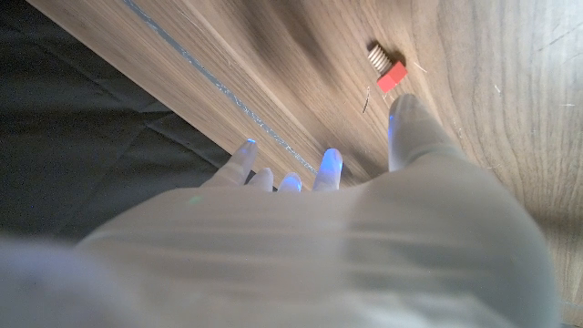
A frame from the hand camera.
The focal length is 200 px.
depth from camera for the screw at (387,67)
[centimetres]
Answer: Approximately 17.3 cm.
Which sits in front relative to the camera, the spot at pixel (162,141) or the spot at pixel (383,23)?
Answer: The spot at pixel (383,23).
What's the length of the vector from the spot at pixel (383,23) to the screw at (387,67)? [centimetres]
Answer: Approximately 3.1 cm.
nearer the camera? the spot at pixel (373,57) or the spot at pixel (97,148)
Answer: The spot at pixel (373,57).
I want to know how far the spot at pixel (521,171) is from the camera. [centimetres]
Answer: Approximately 21.8 cm.
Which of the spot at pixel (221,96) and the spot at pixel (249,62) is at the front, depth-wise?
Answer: The spot at pixel (249,62).
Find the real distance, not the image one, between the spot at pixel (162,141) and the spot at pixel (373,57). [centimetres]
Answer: Approximately 50.7 cm.
